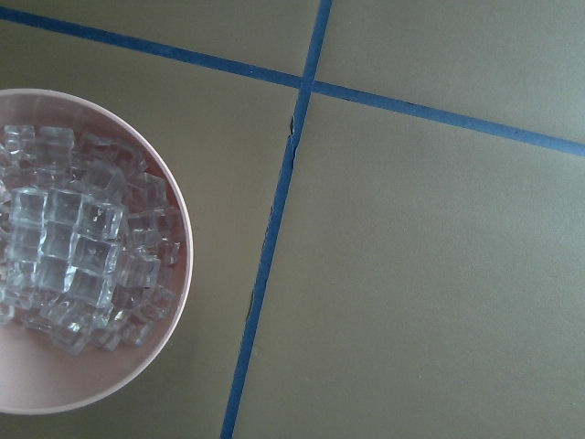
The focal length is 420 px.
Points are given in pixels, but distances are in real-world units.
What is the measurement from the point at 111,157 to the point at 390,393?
0.981ft

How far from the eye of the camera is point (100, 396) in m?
0.267

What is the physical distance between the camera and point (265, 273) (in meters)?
0.361

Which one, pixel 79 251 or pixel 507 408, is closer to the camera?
pixel 79 251

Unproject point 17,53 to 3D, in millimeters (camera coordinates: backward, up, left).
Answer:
(-349, 137, 229)

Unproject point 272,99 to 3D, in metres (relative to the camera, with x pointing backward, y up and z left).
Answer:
(-0.356, 0.100, 0.017)

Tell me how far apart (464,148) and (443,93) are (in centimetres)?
5.0

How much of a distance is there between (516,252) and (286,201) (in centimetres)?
20.5

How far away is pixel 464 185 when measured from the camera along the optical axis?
0.364m

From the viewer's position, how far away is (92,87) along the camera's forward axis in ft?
1.154

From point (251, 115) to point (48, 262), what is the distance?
19.1 centimetres

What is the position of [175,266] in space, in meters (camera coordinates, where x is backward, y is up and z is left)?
(-0.302, -0.035, 0.084)

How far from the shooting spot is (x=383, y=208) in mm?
362

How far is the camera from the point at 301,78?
1.168ft

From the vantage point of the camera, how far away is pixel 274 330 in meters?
0.364

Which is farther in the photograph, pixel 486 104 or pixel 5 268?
pixel 486 104

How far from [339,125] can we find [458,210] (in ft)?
0.413

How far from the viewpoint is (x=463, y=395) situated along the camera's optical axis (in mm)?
371

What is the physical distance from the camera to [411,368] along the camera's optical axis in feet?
1.209

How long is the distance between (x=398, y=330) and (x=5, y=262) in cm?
31.1
